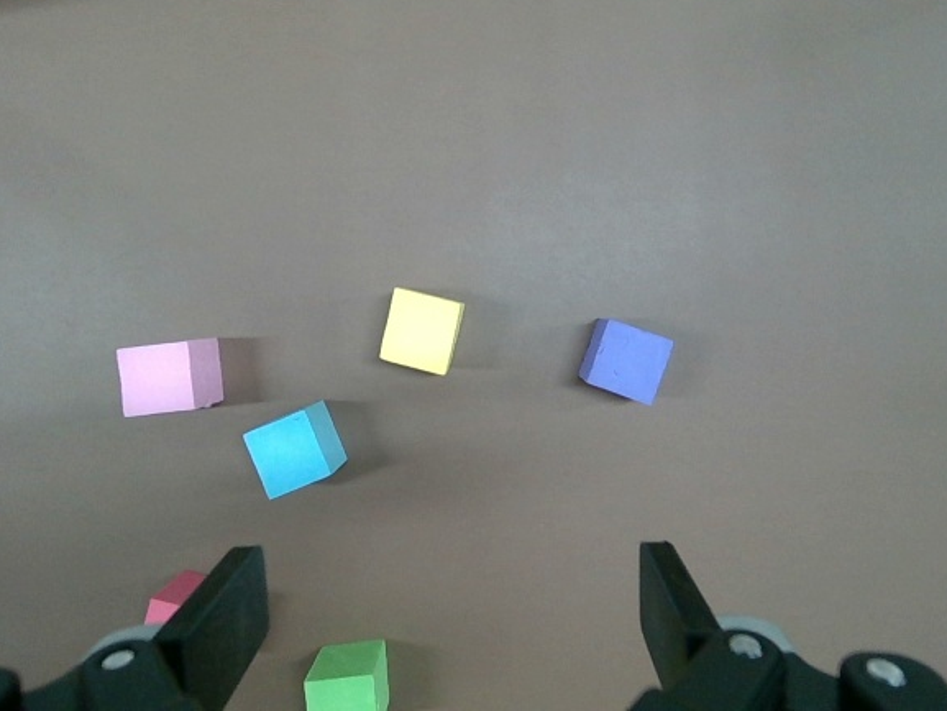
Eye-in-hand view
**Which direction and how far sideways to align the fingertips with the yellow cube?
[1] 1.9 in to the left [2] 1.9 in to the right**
1

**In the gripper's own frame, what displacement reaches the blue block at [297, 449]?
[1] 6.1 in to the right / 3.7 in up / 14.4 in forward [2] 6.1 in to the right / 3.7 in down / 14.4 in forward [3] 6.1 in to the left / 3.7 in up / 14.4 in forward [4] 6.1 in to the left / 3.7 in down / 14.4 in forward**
4

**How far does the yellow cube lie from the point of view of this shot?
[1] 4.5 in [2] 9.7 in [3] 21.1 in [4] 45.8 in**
3

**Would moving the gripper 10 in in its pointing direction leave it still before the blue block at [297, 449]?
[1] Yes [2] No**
1

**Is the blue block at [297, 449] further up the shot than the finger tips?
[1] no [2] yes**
2

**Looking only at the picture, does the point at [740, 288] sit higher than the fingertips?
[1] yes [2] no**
1

